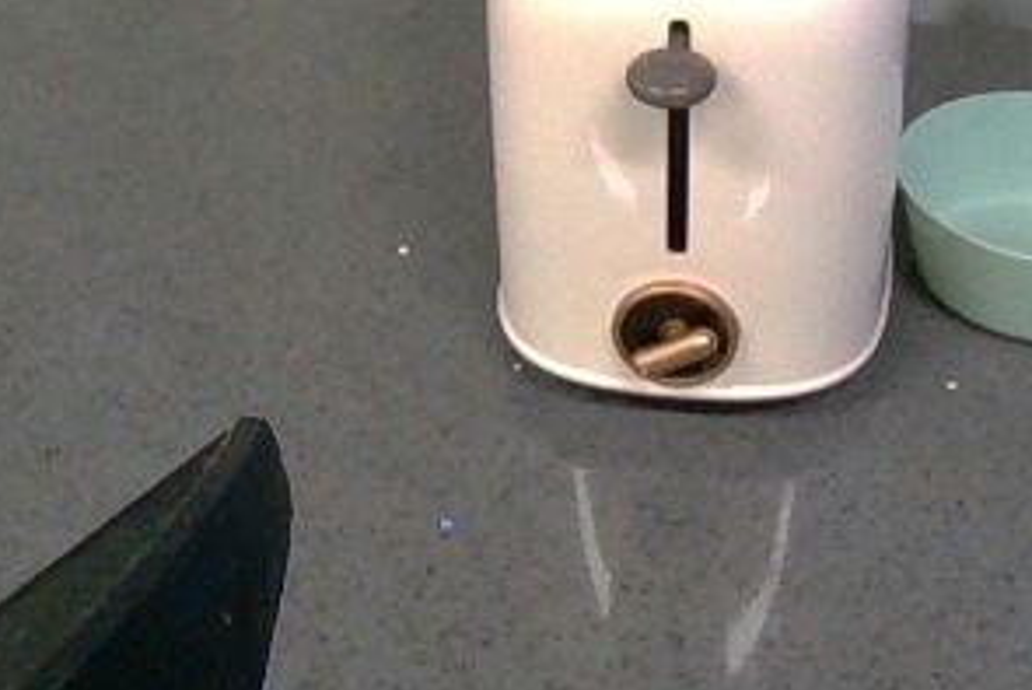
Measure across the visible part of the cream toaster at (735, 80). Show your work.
Physical size ≈ 12.1 cm
Edge pixels: (491, 80), (900, 80)
Size in pixels = 900 − 491 = 409 px
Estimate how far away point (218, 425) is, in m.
0.460
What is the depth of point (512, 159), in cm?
42.5
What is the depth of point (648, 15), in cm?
38.1
